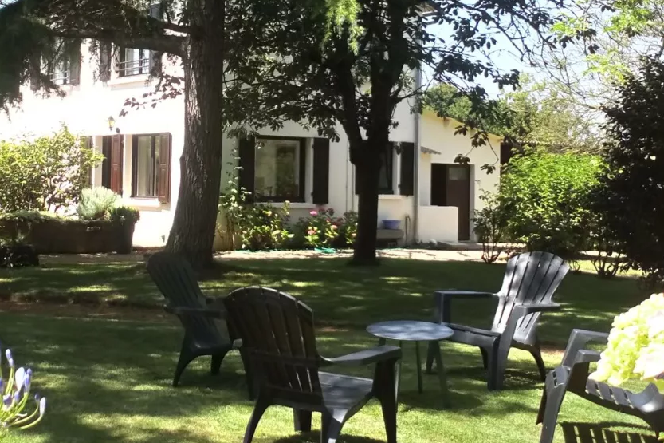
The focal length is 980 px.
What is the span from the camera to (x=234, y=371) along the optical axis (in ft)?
28.5

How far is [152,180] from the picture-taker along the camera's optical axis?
957 inches

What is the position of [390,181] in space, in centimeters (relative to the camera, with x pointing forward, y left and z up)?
(2700, -157, 110)

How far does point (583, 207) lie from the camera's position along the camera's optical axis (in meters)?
18.2

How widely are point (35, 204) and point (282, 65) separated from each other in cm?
815

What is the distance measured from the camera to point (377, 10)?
15105 mm

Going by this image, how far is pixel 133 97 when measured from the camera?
22.5m

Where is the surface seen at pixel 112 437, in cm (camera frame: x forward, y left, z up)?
(630, 140, -137)

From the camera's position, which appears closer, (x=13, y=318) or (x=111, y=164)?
(x=13, y=318)

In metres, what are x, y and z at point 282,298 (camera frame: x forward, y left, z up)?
(5.84, 0.30, -0.45)

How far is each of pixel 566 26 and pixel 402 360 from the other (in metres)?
3.69

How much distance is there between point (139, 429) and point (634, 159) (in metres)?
7.54

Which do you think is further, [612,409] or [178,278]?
[178,278]

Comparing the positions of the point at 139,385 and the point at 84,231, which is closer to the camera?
the point at 139,385

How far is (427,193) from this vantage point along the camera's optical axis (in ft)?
92.9

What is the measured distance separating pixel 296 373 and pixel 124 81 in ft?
65.2

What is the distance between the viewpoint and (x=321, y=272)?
56.0 feet

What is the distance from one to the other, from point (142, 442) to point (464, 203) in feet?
83.4

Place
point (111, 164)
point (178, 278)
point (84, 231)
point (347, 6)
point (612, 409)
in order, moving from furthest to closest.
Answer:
point (111, 164)
point (84, 231)
point (347, 6)
point (178, 278)
point (612, 409)

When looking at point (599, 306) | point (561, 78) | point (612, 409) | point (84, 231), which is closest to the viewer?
point (612, 409)

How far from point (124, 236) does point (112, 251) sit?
436 mm

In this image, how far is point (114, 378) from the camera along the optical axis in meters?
8.05

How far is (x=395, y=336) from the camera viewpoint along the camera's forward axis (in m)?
7.42
